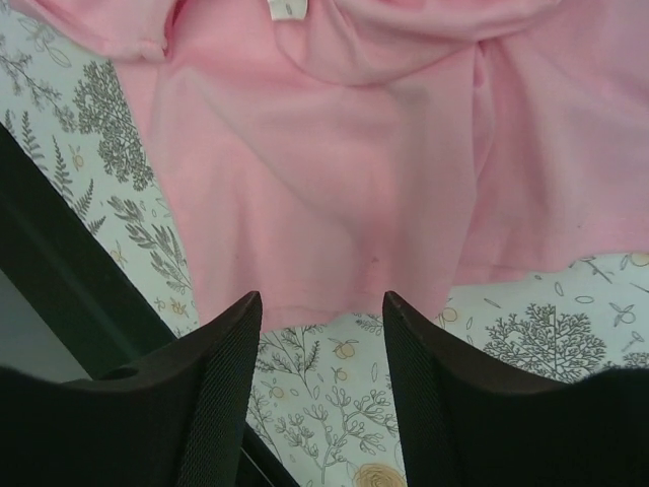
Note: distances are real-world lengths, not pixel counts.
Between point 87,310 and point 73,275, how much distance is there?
1.28 inches

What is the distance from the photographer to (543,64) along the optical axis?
0.169m

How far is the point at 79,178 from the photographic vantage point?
29.1cm

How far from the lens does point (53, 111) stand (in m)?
0.280

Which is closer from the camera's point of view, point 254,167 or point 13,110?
point 254,167

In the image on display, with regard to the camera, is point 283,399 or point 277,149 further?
point 283,399

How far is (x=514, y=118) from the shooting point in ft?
0.588

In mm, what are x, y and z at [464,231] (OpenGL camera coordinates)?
(71, 8, -203)

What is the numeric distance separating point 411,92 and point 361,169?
45mm

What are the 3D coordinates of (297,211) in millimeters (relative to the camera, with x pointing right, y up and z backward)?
(-16, 21, -234)

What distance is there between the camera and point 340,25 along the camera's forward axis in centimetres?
19.4

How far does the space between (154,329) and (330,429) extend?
15.5 centimetres

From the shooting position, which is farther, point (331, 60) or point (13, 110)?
point (13, 110)

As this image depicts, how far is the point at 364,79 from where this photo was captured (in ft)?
0.648

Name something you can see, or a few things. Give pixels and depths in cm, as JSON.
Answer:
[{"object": "pink t-shirt", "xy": [345, 163], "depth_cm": 21.5}]

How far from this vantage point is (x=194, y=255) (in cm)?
27.3

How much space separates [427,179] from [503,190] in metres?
0.036

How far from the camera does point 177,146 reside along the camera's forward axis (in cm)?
25.0
